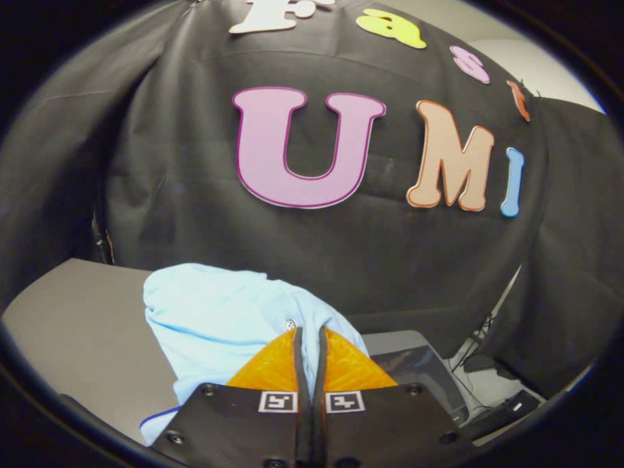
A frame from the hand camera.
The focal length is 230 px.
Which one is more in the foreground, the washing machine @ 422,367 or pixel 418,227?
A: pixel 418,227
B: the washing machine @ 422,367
B
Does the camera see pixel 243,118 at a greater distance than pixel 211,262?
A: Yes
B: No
B
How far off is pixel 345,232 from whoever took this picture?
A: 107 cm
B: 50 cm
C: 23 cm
B
